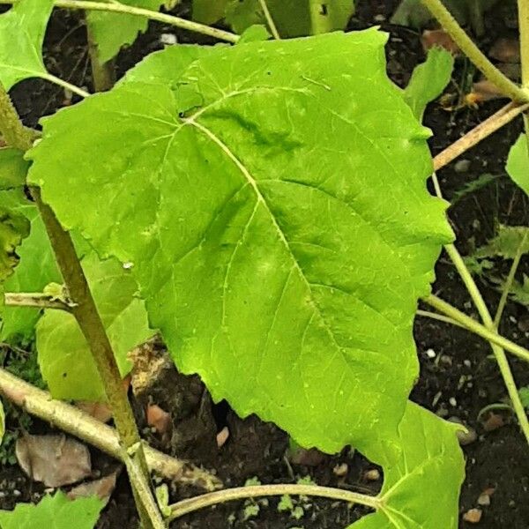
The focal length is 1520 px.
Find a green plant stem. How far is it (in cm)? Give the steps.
Pixel: (269, 491)
Opposite edges: (170, 505), (378, 498)
Size in the image = sqrt((378 - 170)^2 + (505 - 498)^2) = 208 px
Physical size ≈ 11.4 cm
Depth = focal length * physical size / size in the image = 1520 * 11.4 / 208 = 83.3 cm
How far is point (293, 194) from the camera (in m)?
0.631
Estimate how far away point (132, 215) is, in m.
0.624
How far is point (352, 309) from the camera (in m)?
0.635
